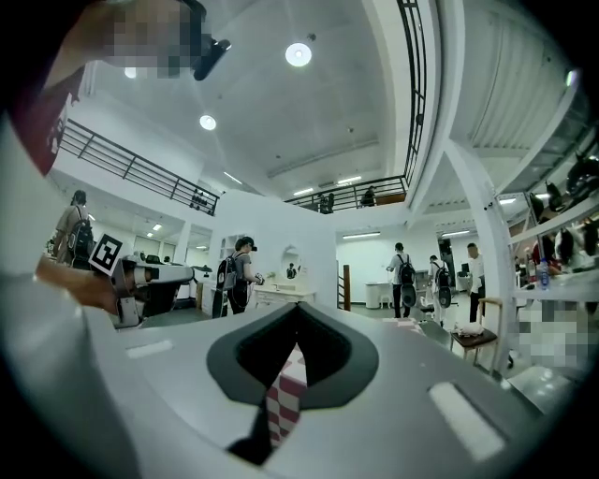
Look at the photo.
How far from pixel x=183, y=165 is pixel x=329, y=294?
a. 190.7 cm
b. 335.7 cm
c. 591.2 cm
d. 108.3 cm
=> c
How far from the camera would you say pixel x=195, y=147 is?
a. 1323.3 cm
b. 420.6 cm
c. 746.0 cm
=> b
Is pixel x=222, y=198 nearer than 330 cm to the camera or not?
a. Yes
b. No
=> b
